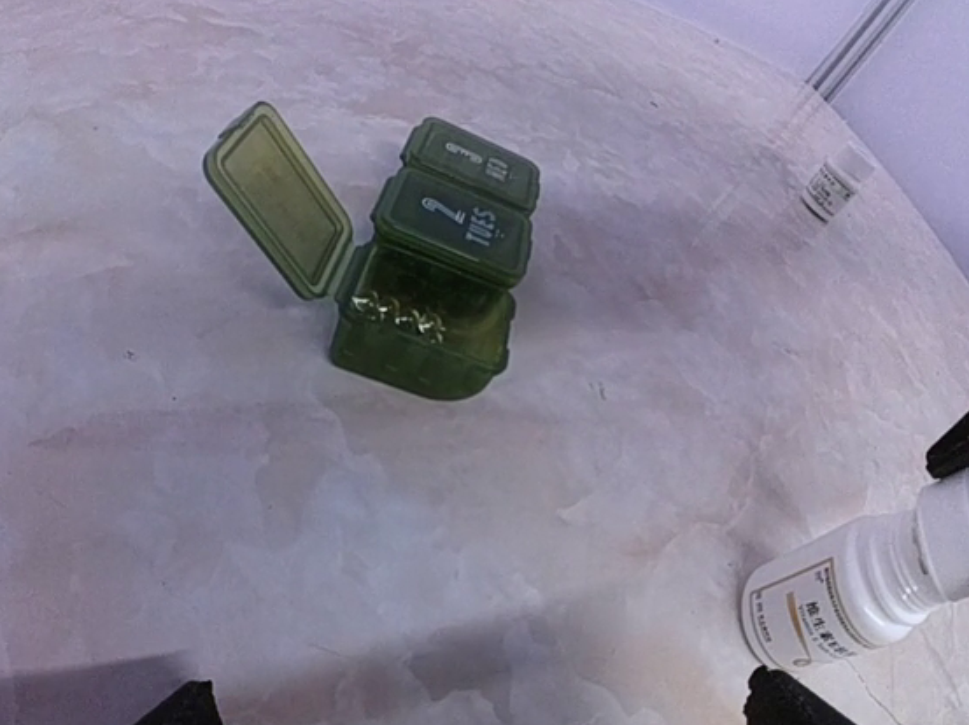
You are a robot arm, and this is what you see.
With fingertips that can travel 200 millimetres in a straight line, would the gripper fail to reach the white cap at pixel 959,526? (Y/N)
N

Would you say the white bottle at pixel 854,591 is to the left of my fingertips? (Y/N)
N

